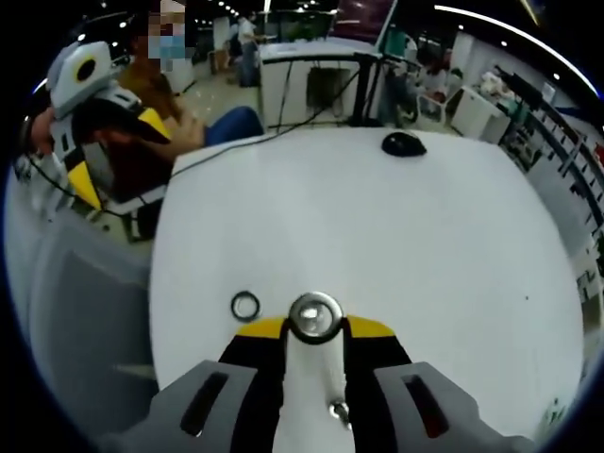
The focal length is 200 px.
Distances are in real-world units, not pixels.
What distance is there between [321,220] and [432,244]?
6.43 inches

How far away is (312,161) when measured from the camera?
32.8cm

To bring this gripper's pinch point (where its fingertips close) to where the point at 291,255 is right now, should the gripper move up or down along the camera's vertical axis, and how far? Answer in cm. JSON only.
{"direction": "up", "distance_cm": 3.3}

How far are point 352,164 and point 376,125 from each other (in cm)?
164.2

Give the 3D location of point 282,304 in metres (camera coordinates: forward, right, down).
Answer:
(0.201, -0.027, 0.078)

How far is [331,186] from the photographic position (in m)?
0.296

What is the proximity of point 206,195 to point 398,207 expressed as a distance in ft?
0.971

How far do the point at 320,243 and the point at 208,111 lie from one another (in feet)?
9.577

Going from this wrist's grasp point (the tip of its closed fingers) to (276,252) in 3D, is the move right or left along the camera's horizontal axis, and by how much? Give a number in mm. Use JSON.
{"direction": "left", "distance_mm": 41}

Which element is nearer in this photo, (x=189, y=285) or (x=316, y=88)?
(x=189, y=285)

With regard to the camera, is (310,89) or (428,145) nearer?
(428,145)

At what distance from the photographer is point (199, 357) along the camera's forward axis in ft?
0.526

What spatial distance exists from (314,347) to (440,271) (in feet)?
0.613

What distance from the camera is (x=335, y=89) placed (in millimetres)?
1531

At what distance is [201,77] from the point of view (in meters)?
3.418

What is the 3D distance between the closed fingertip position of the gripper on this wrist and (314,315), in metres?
0.008

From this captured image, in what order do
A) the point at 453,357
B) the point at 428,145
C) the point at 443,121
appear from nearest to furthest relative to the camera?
the point at 453,357, the point at 428,145, the point at 443,121

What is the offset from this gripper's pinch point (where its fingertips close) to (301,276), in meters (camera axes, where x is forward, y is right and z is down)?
(0.093, -0.012, -0.010)

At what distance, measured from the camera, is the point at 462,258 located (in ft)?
0.763

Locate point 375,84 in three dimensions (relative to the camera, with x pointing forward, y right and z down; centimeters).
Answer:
(123.1, 53.7, -117.8)

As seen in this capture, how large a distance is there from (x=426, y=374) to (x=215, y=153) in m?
0.421

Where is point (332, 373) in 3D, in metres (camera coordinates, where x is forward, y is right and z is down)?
(0.161, 0.024, 0.142)

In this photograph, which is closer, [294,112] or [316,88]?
[316,88]

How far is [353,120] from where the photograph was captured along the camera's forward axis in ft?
2.077

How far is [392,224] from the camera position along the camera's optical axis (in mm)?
261

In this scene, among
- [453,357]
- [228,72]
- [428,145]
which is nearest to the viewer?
[453,357]

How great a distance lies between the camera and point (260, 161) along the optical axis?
32.4cm
